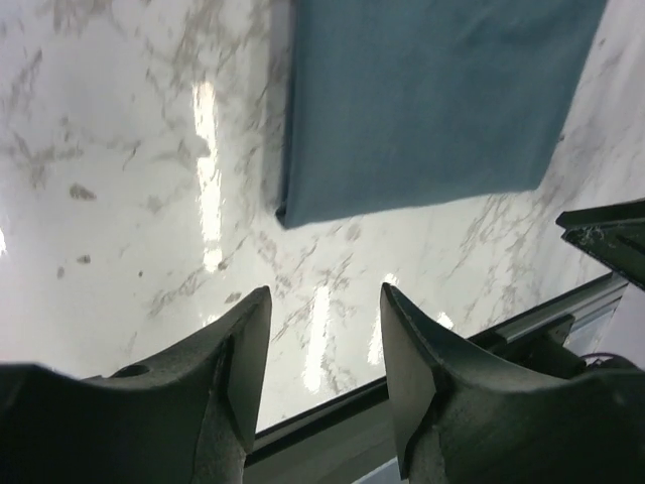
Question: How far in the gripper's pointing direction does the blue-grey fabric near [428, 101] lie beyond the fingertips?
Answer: about 6.0 inches

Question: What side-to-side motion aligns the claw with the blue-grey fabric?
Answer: right: 2.6 inches

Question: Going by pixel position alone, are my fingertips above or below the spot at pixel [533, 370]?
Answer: above

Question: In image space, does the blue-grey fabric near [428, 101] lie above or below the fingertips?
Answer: above

